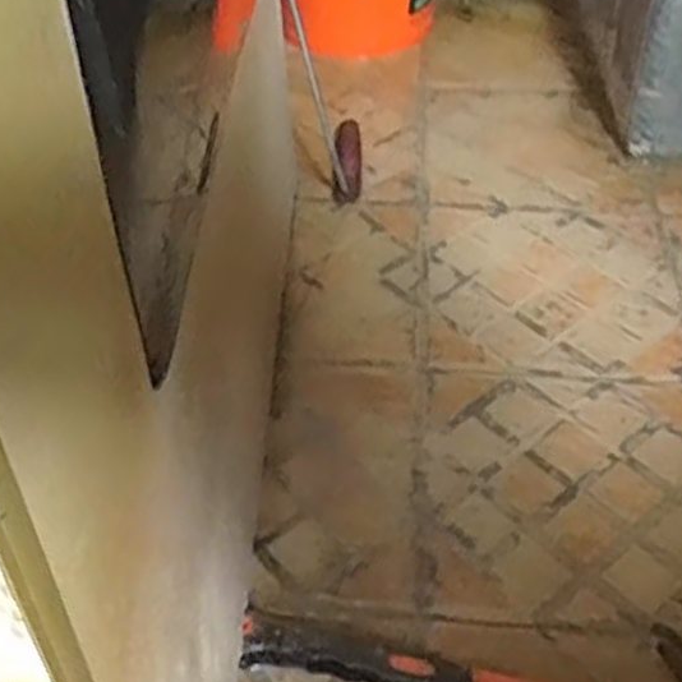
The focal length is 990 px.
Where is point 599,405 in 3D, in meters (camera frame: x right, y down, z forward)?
(0.177, 0.044, 0.691)

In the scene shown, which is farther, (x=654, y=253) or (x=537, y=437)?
(x=654, y=253)

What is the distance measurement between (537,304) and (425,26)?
41.3cm

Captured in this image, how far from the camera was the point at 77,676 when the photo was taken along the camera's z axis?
254 mm

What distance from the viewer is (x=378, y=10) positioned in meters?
0.988

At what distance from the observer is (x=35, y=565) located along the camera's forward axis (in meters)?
0.224

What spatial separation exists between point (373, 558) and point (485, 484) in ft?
0.305

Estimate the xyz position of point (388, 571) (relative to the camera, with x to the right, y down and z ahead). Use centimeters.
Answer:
(2.8, 13.6, 59.5)

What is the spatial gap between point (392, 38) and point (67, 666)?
866 millimetres

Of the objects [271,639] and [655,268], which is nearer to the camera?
[271,639]

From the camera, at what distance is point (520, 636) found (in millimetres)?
567

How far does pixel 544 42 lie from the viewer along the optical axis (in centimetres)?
107.5

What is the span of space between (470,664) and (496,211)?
0.415 m

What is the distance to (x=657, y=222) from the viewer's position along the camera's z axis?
0.832m

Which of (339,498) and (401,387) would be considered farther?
(401,387)

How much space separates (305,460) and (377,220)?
275 millimetres

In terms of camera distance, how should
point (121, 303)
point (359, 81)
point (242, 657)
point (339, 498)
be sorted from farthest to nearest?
point (359, 81), point (339, 498), point (242, 657), point (121, 303)

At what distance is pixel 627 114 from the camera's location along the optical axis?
0.874m

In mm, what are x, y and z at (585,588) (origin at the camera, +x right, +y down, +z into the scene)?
(143, 144, 594)

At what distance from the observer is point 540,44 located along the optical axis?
3.504ft

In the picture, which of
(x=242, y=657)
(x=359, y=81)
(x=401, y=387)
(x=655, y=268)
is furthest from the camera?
(x=359, y=81)

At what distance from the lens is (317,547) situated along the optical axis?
1.996 feet

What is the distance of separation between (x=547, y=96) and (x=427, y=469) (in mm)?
495
